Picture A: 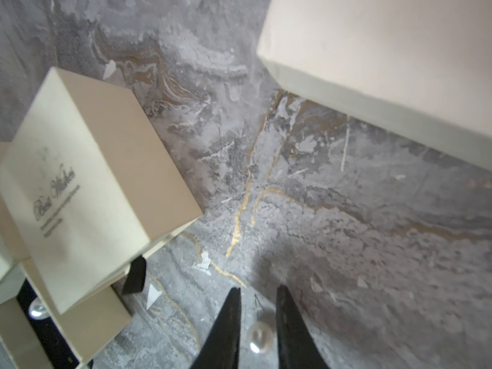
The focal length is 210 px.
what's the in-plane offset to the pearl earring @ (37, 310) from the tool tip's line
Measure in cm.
Left: 13.9 cm / down: 3.6 cm.

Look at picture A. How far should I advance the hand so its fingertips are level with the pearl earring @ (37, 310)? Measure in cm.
1.7 cm.

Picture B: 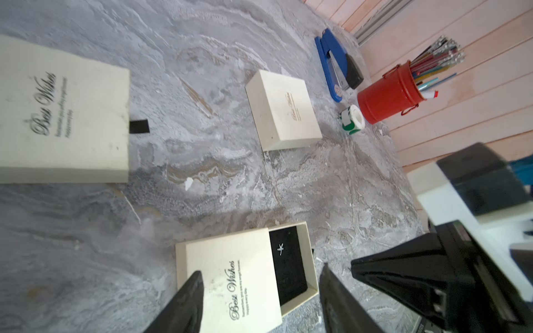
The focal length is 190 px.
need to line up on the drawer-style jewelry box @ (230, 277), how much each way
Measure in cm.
Left: 2.4 cm / down: 5.0 cm.

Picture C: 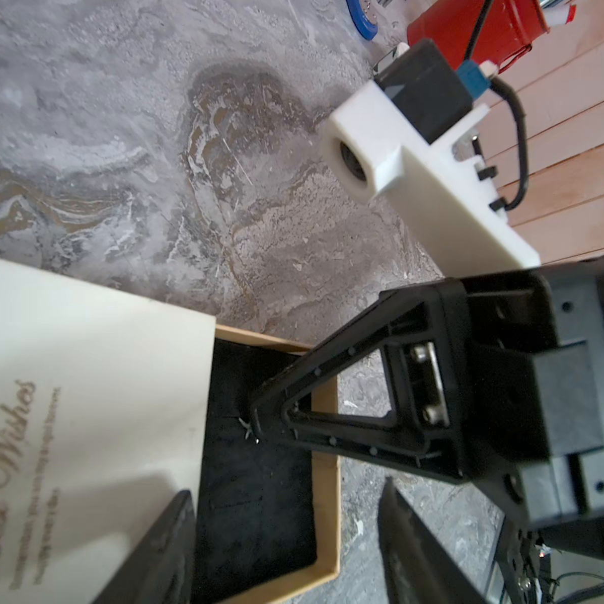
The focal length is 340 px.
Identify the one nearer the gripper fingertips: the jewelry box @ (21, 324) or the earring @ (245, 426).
The earring.

